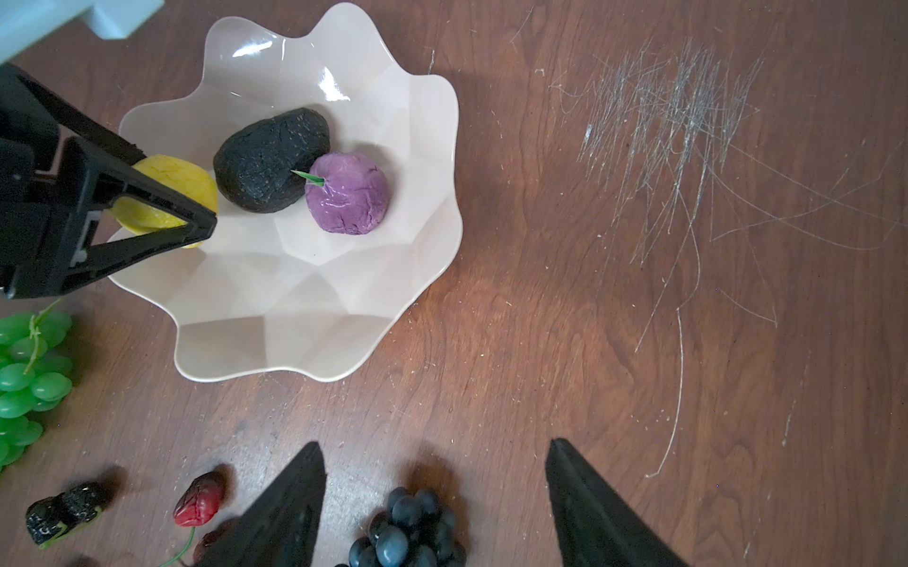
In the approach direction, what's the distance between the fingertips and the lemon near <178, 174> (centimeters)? 15.0
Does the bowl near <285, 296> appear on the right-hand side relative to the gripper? no
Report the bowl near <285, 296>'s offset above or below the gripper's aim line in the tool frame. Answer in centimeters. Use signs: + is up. -3.9
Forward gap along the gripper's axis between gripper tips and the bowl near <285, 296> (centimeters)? 15.9
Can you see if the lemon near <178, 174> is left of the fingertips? yes
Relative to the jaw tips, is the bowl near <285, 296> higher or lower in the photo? higher
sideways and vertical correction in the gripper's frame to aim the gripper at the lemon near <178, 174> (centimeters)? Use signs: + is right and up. [-16.2, 5.1]
